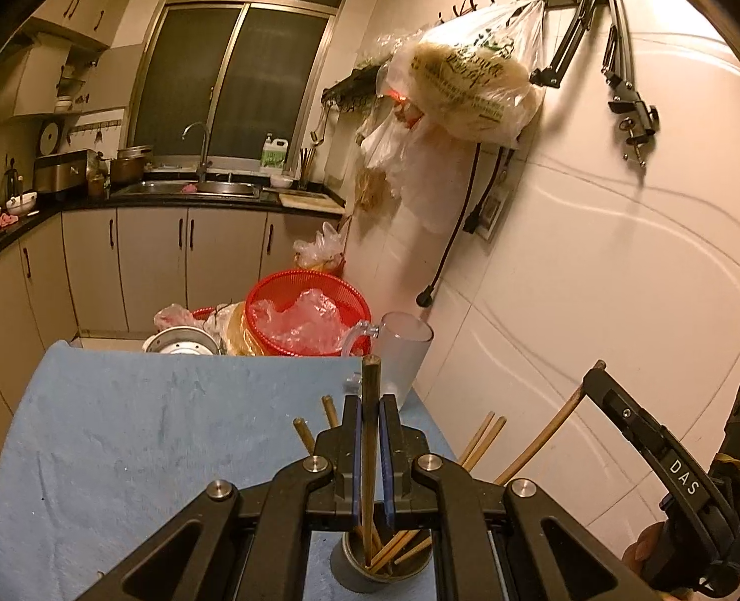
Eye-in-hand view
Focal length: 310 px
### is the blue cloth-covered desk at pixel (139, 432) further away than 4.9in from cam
Yep

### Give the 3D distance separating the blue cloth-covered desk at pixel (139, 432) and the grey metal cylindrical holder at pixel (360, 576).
It comes to 12.8in.

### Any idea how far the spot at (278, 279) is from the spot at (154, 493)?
About 26.6in, straight-line.

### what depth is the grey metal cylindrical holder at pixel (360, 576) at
It's about 7.0in away.

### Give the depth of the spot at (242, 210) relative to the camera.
About 47.8in.

